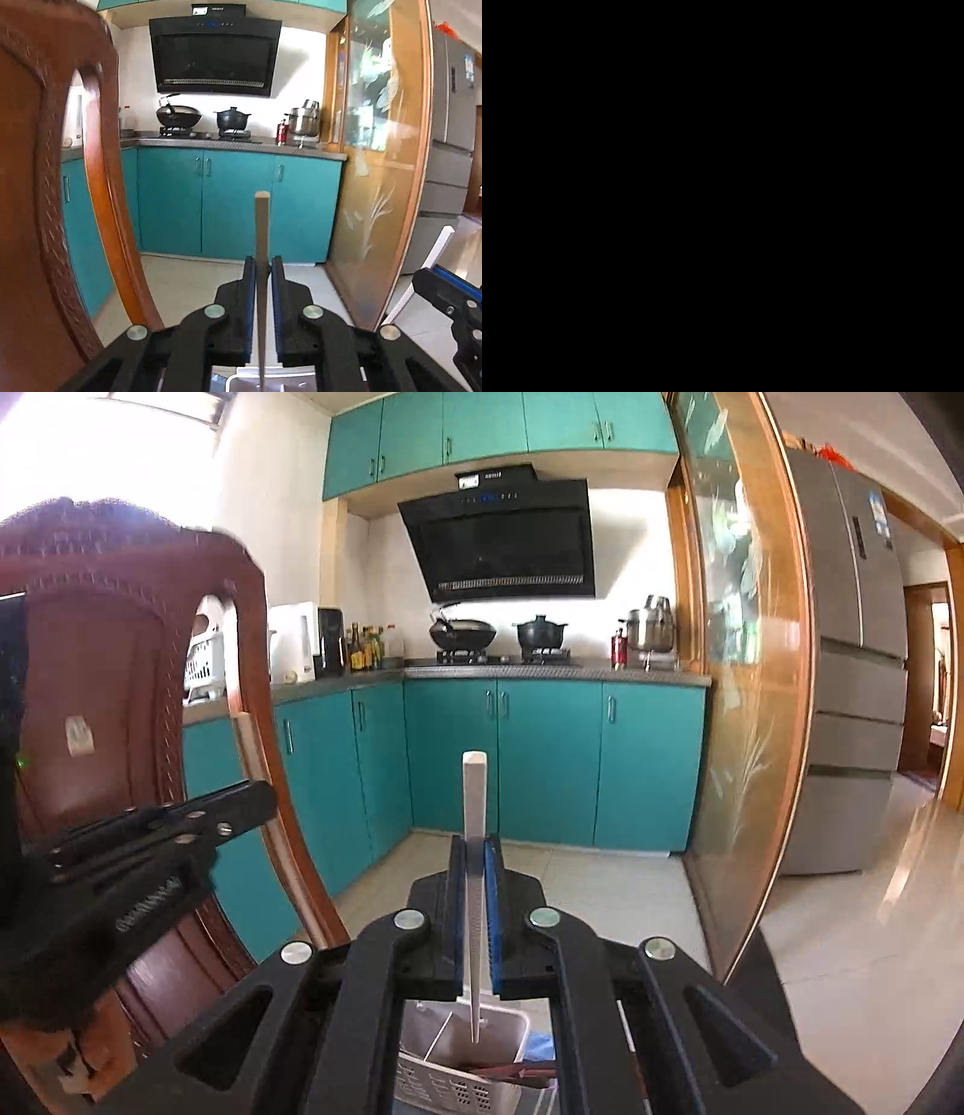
(1) Let me know the depth of pixel (157, 245). In feet, please.
Solution: 5.2 feet
(2) Let me know the depth of pixel (278, 61). In feet, please.
Solution: 5.9 feet
(3) Let me know the depth of pixel (84, 39). In feet, please.
Solution: 0.6 feet
(4) Let me know the depth of pixel (452, 202). In feet, please.
Solution: 4.3 feet
(5) Let me know the depth of pixel (214, 69). In feet, please.
Solution: 5.4 feet
(6) Let me know the depth of pixel (181, 200). In feet, please.
Solution: 4.9 feet
(7) Where along the depth axis is pixel (299, 320), counting from the camera, in feet?
Solution: 0.2 feet
